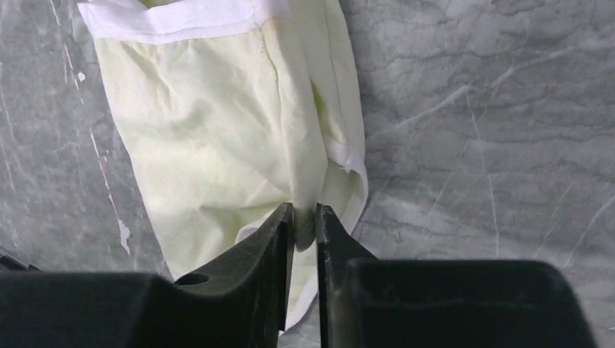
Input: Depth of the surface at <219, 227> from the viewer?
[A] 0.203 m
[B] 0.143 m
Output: A
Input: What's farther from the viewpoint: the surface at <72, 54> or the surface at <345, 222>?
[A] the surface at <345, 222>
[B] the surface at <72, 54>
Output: B
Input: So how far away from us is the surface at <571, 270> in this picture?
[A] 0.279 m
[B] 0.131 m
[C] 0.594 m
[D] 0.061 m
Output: B
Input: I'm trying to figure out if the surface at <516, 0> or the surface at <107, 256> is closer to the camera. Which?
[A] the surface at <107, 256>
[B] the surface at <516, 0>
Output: B
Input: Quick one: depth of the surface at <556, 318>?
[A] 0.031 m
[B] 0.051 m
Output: A
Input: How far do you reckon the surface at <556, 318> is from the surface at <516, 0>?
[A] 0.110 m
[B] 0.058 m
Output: A
